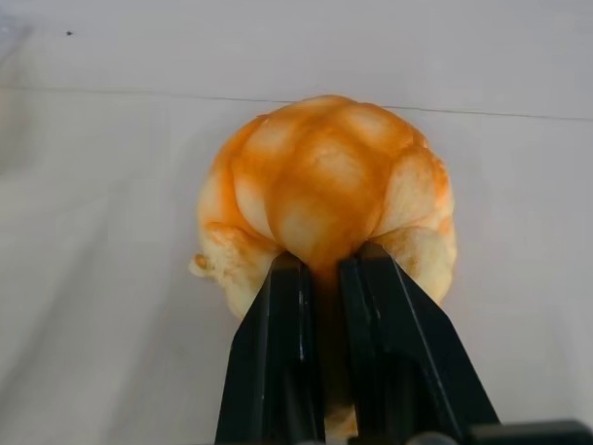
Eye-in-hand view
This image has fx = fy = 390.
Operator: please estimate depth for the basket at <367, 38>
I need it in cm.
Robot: Not in frame.
Operator: Give the pixel coordinates of an orange snack.
Robot: <324, 186>
